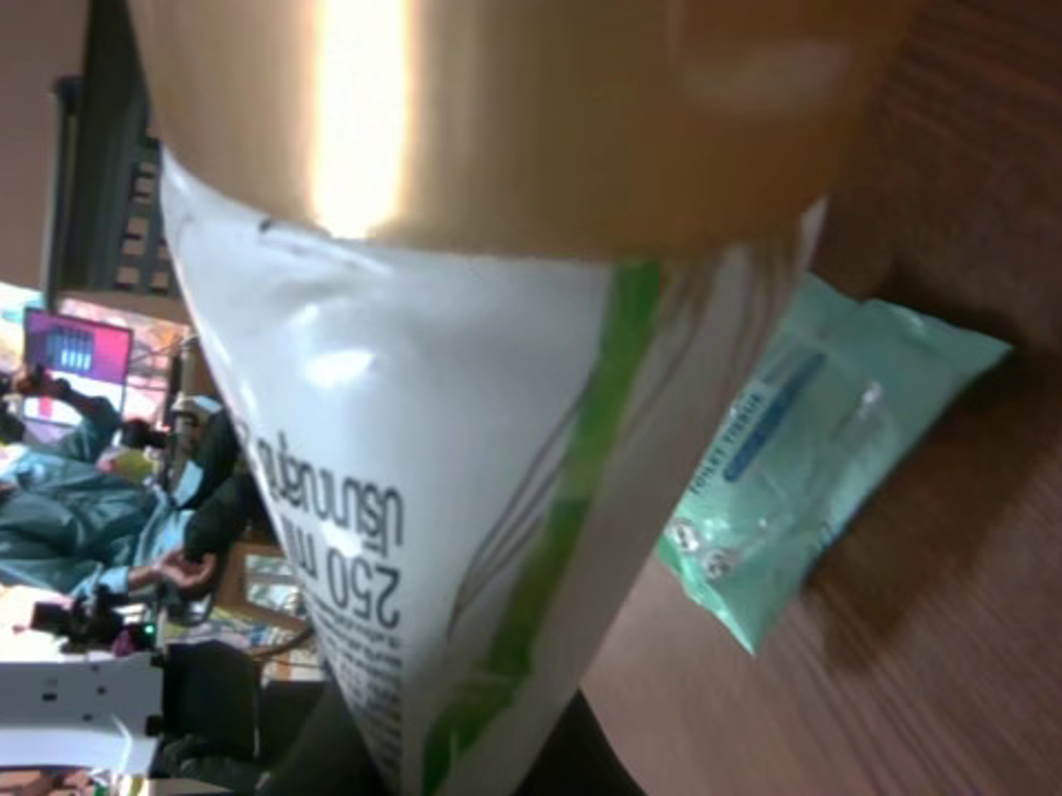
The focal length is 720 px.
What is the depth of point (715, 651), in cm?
28.3
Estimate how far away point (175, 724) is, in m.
0.458
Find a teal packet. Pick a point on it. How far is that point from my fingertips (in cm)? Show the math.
Where the fingertips would meet: pixel (439, 658), depth ≈ 9.5 cm
Teal packet: pixel (868, 365), depth ≈ 21.6 cm
Forward = object depth − fingertip depth = 21.6 − 9.5 = 12.1 cm
Right of the fingertips ≈ 13.0 cm
Down from the fingertips ≈ -4.4 cm
Total distance = √(forward² + right² + down²) = √(12.1² + 13.0² + (-4.4)²) = 18.3 cm
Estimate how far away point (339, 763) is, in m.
0.060
